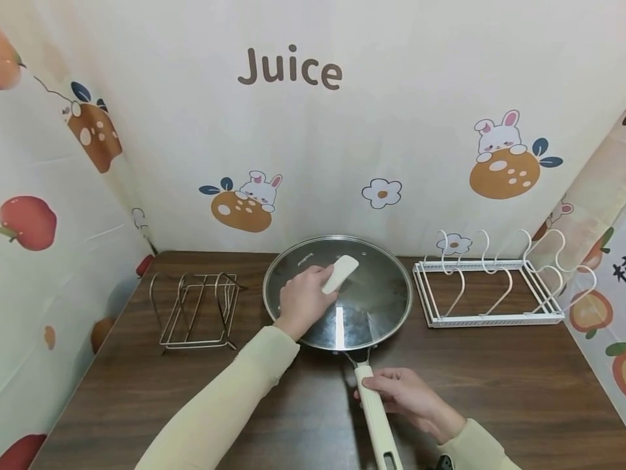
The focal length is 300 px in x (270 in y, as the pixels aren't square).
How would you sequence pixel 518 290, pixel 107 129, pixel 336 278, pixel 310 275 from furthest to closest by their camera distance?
pixel 518 290 > pixel 107 129 > pixel 336 278 > pixel 310 275

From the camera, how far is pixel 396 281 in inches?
29.96

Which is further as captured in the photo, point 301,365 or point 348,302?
point 348,302

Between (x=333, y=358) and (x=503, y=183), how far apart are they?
542mm

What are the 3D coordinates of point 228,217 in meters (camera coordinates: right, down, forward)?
(-0.190, -0.043, 0.722)

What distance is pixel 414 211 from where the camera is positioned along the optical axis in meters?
0.676

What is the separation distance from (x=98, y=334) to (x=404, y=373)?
62.1 centimetres

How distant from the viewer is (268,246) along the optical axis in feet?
2.634

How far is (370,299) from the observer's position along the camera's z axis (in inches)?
28.93

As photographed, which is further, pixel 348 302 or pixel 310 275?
pixel 348 302

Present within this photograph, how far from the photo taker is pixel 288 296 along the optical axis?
50.5 cm

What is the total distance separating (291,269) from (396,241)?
0.272 meters

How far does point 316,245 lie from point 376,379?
36.3 centimetres

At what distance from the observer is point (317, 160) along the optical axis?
588mm

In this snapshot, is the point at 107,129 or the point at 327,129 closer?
the point at 327,129

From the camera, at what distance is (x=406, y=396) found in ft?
1.396

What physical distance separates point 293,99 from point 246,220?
12.68 inches

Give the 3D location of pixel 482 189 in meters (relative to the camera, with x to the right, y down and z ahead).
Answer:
(0.370, -0.111, 0.618)

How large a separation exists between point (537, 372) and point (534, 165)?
47.0cm

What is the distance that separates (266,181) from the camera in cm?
62.0

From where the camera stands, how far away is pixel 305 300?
0.475 metres

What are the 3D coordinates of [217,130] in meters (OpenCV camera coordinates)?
(-0.159, -0.198, 0.543)

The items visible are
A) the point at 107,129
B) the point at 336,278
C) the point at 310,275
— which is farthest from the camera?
the point at 107,129
